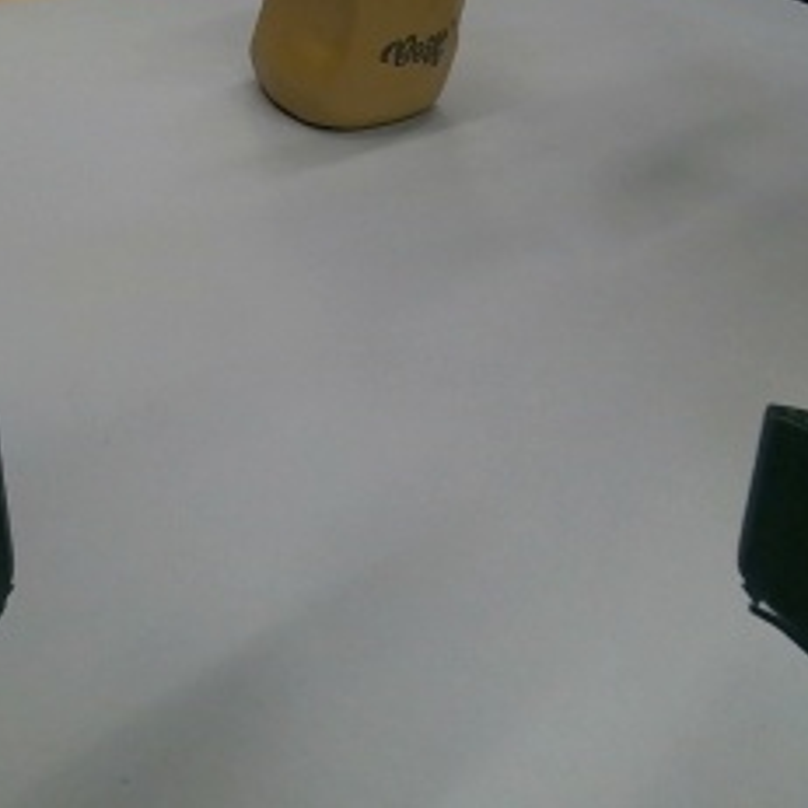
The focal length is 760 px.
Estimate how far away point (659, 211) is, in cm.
29.5
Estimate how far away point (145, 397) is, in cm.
19.4
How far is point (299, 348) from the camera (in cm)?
21.5
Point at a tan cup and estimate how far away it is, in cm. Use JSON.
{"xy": [358, 26], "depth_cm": 27.7}
